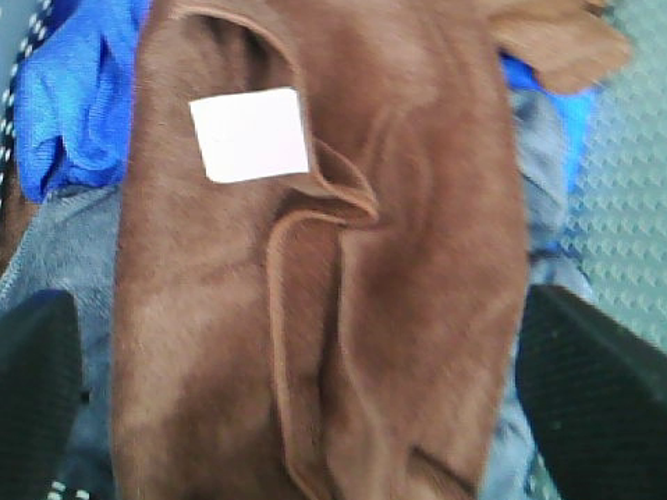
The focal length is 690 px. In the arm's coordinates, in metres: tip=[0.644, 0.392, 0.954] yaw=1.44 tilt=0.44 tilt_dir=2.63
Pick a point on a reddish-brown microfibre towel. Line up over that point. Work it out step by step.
Reddish-brown microfibre towel: pixel (318, 322)
Going straight down, the gripper lands at: (229, 258)
Error right in the image ≈ 0.033 m
Error up in the image ≈ -0.023 m
Image right, in the arm's axes = (cos(yaw), sin(yaw)) = (cos(1.44), sin(1.44)) = (0.130, 0.991)
Image up, in the arm's axes = (-sin(yaw), cos(yaw)) = (-0.991, 0.130)
Move = error right × image right + error up × image up = 0.033 × (0.130, 0.991) + (-0.023) × (-0.991, 0.130) = (0.027, 0.030) m
Goal = tip + move = (0.644, 0.392) + (0.027, 0.030) = (0.671, 0.422) m
Distance to move = √(0.027² + 0.030²) = 0.040 m
Lined up already (within 0.02 m)? 0.040 ≥ 0.02, so no
